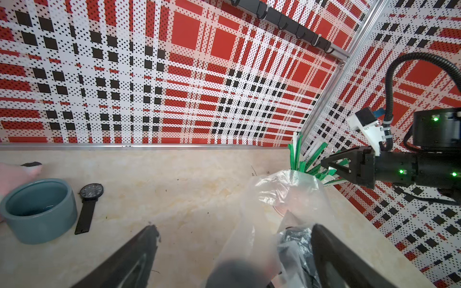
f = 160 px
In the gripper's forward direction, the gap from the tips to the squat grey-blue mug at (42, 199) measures 0.15m.
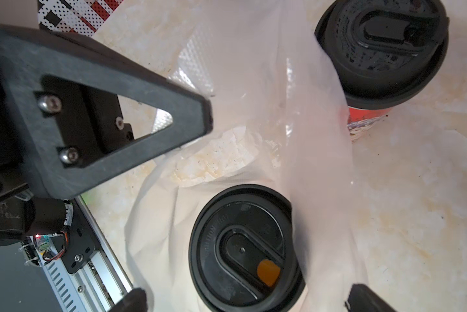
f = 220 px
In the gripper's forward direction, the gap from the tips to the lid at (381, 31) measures 0.11m.
